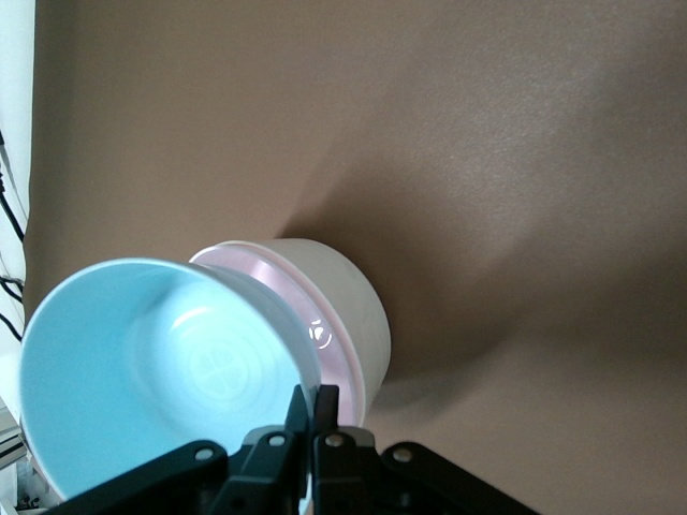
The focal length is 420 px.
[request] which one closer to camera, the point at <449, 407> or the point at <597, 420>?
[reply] point at <597, 420>
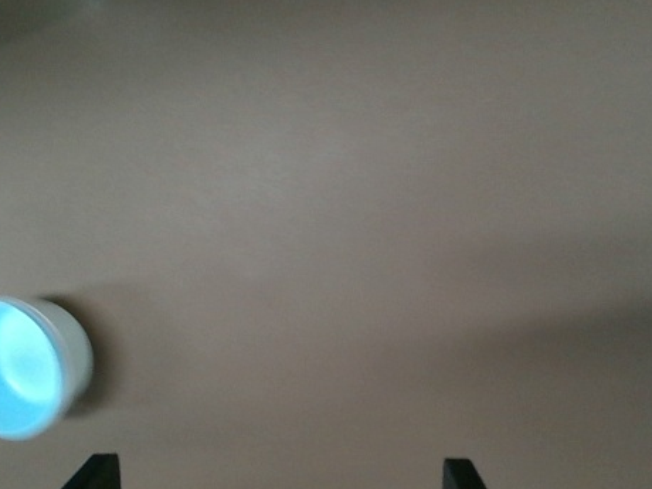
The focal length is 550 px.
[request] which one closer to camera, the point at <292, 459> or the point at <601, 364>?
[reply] point at <601, 364>
